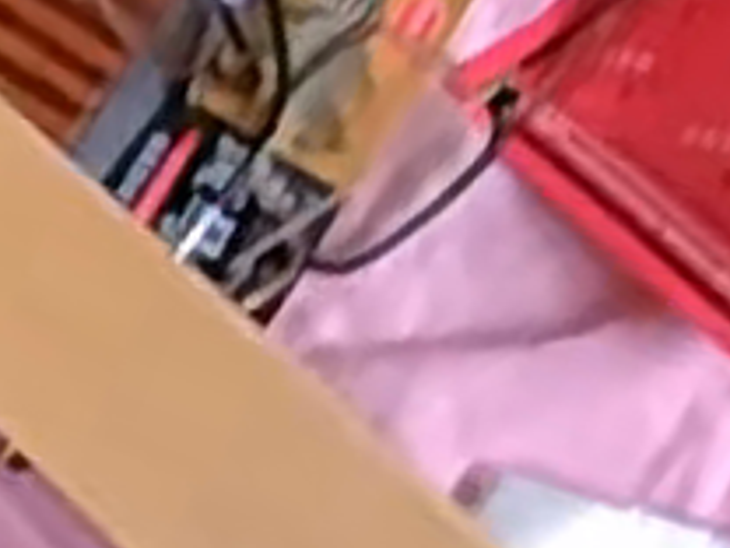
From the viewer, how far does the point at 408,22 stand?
0.548 metres

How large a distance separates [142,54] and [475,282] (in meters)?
0.094

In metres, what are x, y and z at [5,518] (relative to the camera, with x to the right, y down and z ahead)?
(-0.080, 0.054, 0.537)

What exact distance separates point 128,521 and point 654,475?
4.75 inches

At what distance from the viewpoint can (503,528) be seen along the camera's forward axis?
518 mm

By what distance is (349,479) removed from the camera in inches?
19.67

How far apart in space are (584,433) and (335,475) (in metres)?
0.070

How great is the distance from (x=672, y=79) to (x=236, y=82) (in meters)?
0.099

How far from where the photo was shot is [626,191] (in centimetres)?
53.7

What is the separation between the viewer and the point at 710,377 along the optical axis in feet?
1.771

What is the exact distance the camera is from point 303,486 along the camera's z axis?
49.8cm

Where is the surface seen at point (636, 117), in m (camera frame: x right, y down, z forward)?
(0.061, -0.035, 0.542)

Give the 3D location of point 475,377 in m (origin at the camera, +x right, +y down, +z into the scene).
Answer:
(0.024, 0.023, 0.535)

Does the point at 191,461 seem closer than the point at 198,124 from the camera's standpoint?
Yes

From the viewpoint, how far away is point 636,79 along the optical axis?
1.785 ft

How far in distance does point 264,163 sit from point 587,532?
111 mm

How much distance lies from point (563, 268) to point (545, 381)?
0.030 metres

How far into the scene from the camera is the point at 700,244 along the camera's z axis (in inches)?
20.61

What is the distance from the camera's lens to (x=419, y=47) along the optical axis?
0.549m

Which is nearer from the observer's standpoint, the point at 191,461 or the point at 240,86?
the point at 191,461
